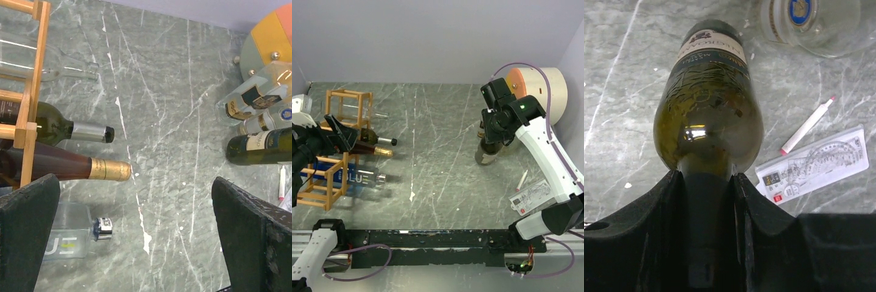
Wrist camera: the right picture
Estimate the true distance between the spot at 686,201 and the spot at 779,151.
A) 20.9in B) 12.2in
B
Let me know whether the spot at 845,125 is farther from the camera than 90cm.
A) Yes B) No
B
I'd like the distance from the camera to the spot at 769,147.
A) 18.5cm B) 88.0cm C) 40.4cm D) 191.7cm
C
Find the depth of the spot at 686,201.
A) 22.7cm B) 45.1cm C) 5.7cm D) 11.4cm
D
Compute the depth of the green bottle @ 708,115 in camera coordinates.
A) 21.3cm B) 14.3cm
B
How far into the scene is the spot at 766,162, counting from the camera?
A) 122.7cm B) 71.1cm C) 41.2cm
C
